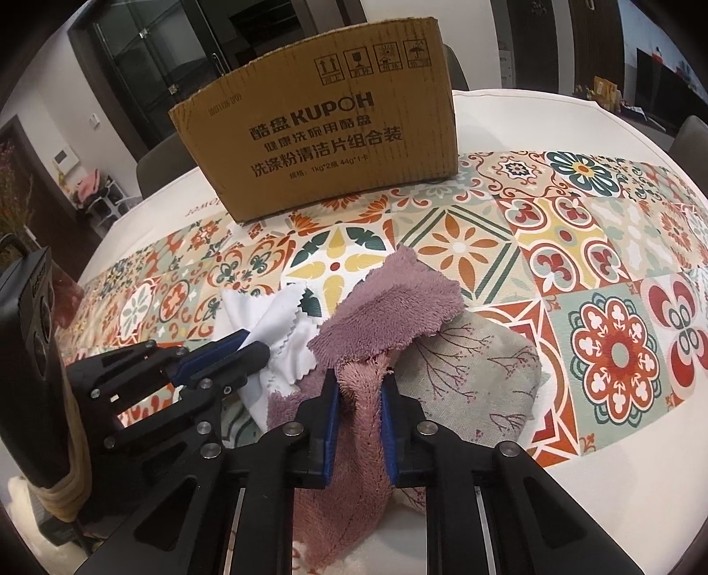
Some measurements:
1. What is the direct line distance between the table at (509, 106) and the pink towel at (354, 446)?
0.516 meters
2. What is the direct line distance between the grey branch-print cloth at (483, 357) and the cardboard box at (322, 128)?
0.196 meters
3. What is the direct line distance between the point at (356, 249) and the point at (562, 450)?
0.190 meters
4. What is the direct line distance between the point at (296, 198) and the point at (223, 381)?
0.182 meters
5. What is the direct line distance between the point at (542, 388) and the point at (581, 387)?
0.026 meters
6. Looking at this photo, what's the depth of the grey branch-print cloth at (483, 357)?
0.120 meters
